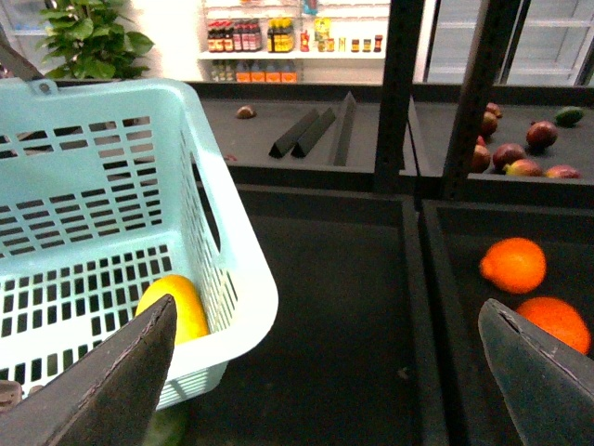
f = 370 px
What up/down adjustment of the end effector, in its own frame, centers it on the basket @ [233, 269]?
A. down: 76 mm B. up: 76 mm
A
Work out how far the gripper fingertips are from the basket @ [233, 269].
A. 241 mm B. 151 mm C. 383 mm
B
